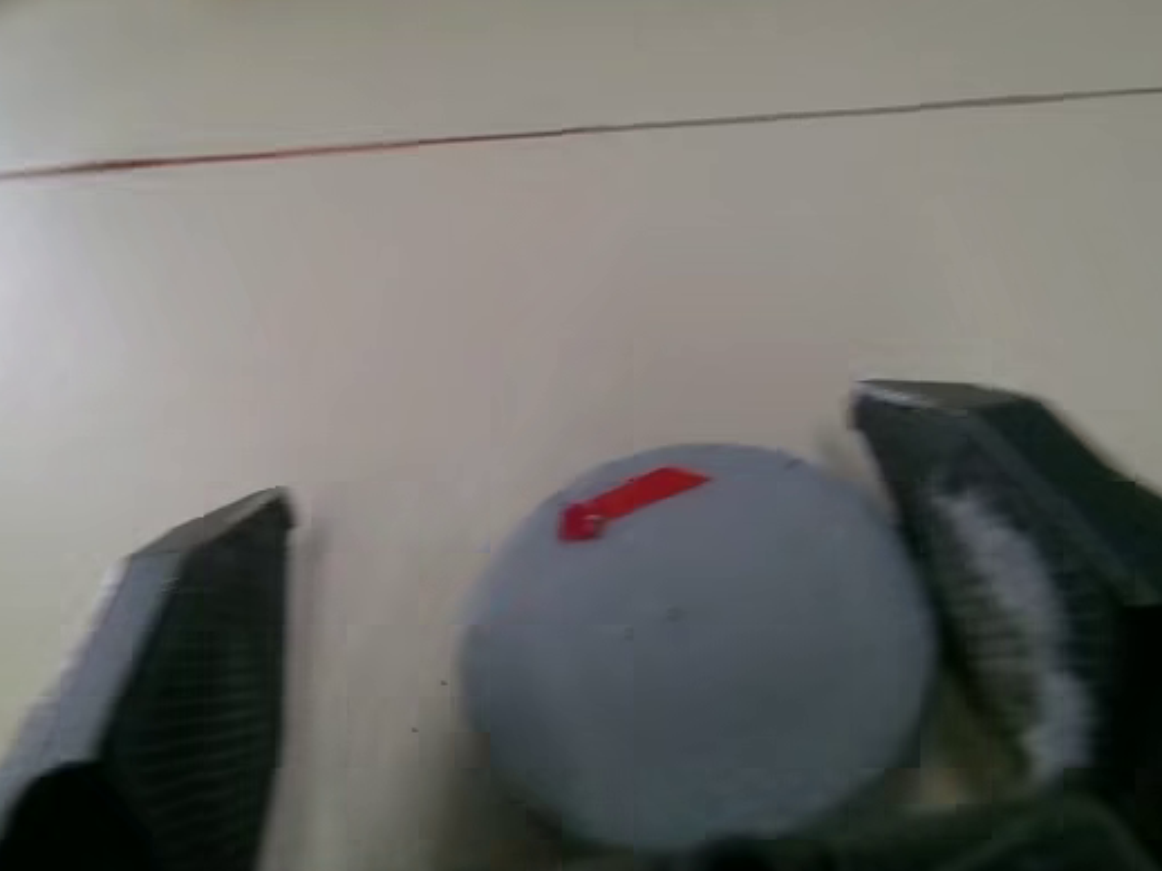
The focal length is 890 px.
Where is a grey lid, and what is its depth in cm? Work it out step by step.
Location: (692, 675)
Opposite edges: (464, 678), (927, 609)
Size in the image = sqrt((927 - 464)^2 + (678 - 609)^2) = 468 px
Actual size: about 4.3 cm
Distance = focal length * actual size / size in the image = 890 * 4.3 / 468 = 8.2 cm
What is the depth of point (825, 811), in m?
0.070
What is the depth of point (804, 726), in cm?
7.4
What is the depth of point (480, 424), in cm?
12.9
